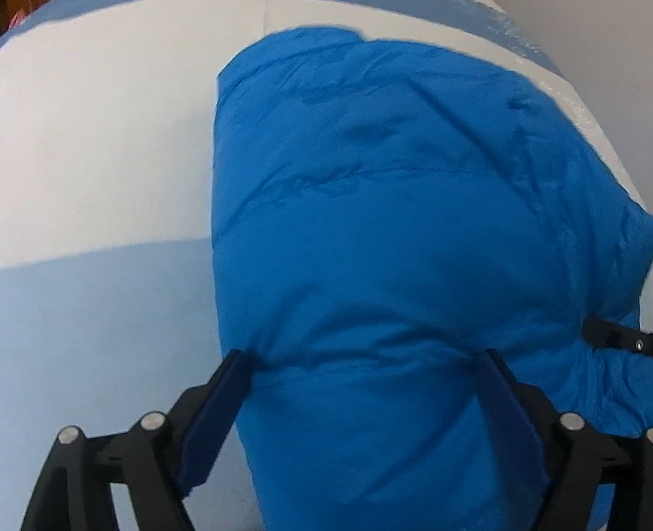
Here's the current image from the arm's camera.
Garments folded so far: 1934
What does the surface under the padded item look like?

White and pale blue, in broad blocks

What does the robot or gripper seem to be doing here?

It seems to be handling or folding a padded blue piece of fabric.

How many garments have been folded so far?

So far, 1934 garments have been folded.

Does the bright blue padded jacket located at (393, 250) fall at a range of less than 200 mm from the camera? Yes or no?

Yes.

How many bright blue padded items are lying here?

Just one

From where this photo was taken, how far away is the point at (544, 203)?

Approx. 129 mm.

